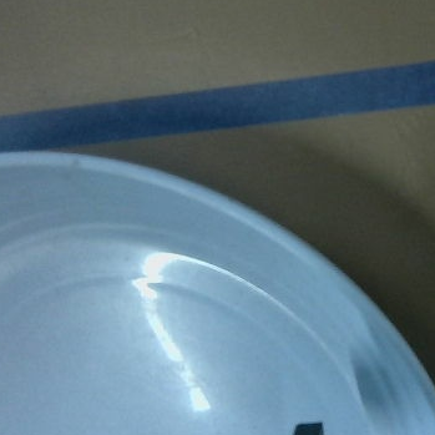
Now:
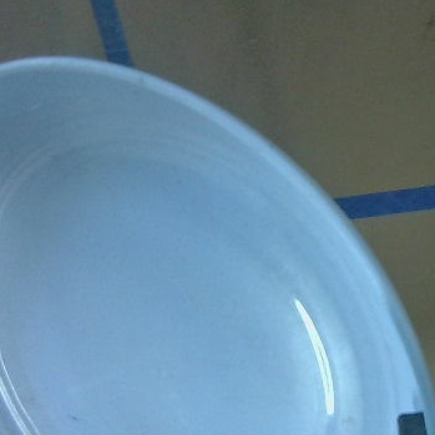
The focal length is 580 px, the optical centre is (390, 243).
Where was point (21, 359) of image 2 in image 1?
out of view
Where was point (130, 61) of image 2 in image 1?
out of view
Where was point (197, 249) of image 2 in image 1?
out of view
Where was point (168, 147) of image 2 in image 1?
out of view
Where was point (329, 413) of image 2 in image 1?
out of view
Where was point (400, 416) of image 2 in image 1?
on the gripper
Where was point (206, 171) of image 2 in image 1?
out of view
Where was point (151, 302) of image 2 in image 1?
out of view
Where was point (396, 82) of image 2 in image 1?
out of view
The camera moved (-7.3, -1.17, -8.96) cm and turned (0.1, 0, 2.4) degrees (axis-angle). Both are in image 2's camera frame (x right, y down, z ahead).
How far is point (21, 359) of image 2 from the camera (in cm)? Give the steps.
Same point in image 1: out of view, so can't triangulate
Depth ≈ 20.4 cm
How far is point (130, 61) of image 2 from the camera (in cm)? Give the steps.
Same point in image 1: out of view, so can't triangulate
Depth ≈ 23.1 cm
